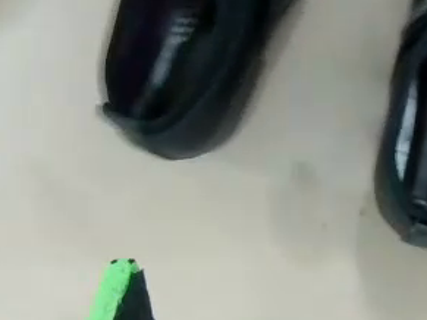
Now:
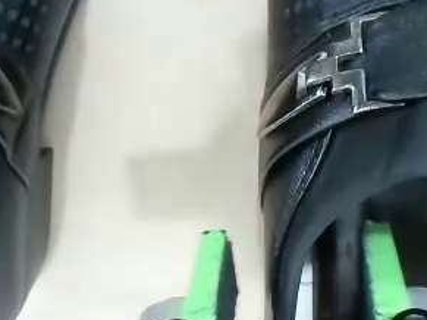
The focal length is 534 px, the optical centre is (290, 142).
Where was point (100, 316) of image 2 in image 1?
[252, 186]
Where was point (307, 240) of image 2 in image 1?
[420, 58]
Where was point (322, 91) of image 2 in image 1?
out of view
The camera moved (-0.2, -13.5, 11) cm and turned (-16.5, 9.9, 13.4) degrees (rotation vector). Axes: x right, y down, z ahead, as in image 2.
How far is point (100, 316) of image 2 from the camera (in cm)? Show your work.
Match in image 1: (252, 186)
Lens distortion: too large to triangulate
Depth ≈ 22.1 cm
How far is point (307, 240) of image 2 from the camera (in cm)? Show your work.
Match in image 1: (420, 58)
Lens distortion: small
With the camera's turn undone = (420, 58) rotated by (16.5, -9.9, -13.4) degrees = (290, -127)
Disparity in y = -127 − 240 = -367 px
Pixels from centre = -127 − 142 = -269 px
Depth = (focal length × move down − pixels from centre × move ahead) / disparity = (534 × (-13.5) − (-269) × 11) / (-367) = (-7209 − (-2959)) / (-367) = -4250 / (-367) = 11.6 cm
